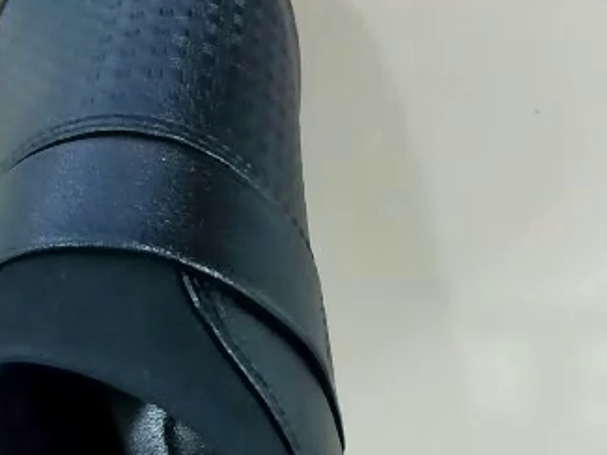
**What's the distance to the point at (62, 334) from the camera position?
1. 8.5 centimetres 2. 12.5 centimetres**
1

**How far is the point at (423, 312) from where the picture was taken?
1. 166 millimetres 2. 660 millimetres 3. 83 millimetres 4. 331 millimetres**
4

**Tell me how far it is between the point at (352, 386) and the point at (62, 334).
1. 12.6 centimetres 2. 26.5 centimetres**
2

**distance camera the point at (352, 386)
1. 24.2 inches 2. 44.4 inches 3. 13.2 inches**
3

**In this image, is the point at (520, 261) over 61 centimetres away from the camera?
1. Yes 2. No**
2

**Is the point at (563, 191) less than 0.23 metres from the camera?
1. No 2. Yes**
1

